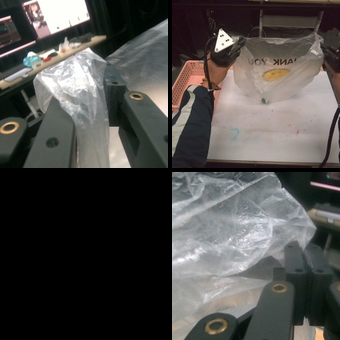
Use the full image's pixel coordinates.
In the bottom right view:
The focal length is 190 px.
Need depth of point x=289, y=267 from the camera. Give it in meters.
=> 0.084 m
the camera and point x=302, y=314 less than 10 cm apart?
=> Yes
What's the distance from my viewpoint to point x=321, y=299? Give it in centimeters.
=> 7.6 cm
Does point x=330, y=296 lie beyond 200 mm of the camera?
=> No
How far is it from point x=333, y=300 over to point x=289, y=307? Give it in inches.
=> 0.7 in
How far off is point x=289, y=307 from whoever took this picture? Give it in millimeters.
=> 60 mm
